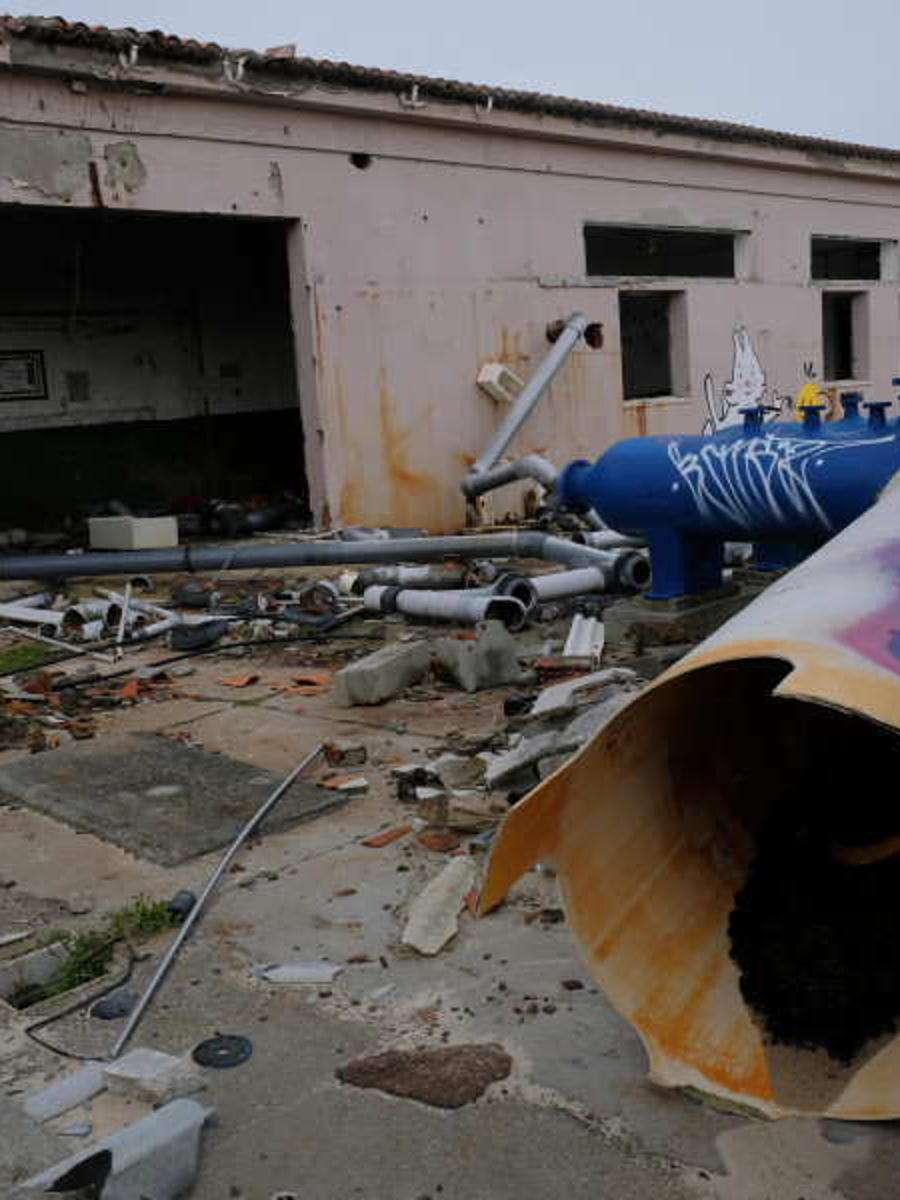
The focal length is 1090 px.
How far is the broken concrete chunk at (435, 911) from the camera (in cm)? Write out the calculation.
Edge pixels: (461, 855), (422, 955)
Physical size ≈ 33.8 cm
Size in the image = √((461 − 422)² + (955 − 855)²) = 107 px
Depth = focal length × physical size / size in the image = 1090 × 33.8 / 107 = 344.3 cm
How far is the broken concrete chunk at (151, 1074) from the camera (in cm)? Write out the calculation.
Edge pixels: (107, 1064), (197, 1089)
Physical size ≈ 22.9 cm
Size in the image = √((197 − 107)² + (1089 − 1064)²) = 93 px
Depth = focal length × physical size / size in the image = 1090 × 22.9 / 93 = 268.4 cm
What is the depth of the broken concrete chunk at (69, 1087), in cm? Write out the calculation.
Edge pixels: (26, 1112), (106, 1065)
Physical size ≈ 22.6 cm
Size in the image = √((106 − 26)² + (1112 − 1065)²) = 93 px
Depth = focal length × physical size / size in the image = 1090 × 22.6 / 93 = 264.9 cm
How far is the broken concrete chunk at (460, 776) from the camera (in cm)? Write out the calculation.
Edge pixels: (427, 766), (486, 766)
Physical size ≈ 24.3 cm
Size in the image = 486 − 427 = 59 px
Depth = focal length × physical size / size in the image = 1090 × 24.3 / 59 = 448.9 cm
